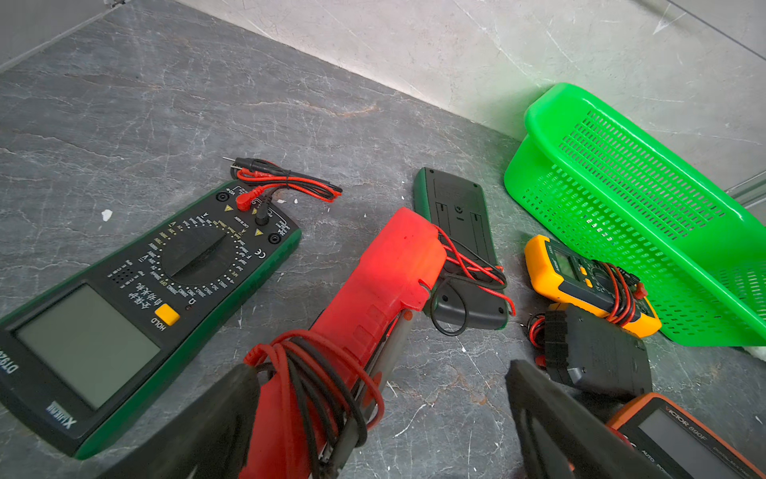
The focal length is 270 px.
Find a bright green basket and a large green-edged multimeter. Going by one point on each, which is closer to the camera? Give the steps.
Bright green basket: at (698, 243), depth: about 41.0 cm
Large green-edged multimeter: at (97, 345), depth: about 15.2 cm
Compare the depths: 15.2 < 41.0
Closer: large green-edged multimeter
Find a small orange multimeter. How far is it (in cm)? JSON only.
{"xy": [666, 434], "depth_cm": 20.4}
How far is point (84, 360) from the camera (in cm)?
14.7
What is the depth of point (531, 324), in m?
0.285
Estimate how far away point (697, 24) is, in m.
0.376
